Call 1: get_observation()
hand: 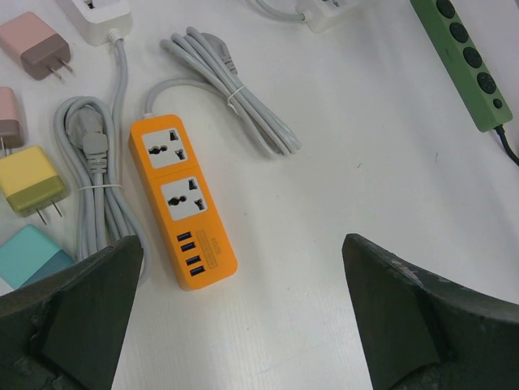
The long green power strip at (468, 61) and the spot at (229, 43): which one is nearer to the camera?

the spot at (229, 43)

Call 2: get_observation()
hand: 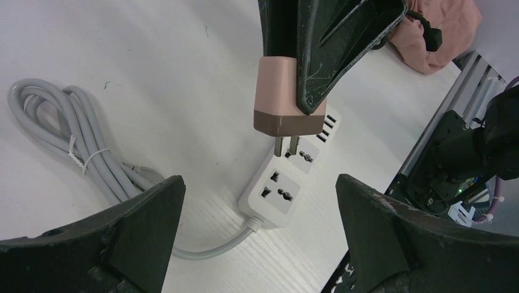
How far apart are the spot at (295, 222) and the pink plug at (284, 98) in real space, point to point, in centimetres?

18.2 centimeters

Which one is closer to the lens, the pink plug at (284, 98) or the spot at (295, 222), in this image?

the pink plug at (284, 98)

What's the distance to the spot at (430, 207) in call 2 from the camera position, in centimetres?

34.6 centimeters

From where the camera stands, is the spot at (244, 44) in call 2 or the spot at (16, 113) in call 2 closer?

the spot at (16, 113) in call 2

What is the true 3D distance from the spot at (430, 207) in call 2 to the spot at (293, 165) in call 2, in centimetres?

21.1 centimeters

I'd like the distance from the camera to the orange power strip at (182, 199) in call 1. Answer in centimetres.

30.7 centimeters

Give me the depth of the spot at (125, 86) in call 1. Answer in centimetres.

33.9 centimeters

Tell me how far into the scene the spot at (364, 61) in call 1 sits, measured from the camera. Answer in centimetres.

49.0 centimeters

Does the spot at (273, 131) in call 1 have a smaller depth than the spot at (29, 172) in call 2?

no

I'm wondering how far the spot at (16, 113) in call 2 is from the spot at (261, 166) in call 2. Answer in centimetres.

21.4 centimeters

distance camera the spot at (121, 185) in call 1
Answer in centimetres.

30.6 centimeters

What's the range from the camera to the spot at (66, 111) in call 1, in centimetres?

30.0 centimeters

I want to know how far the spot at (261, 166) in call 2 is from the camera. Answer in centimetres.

28.7 centimeters

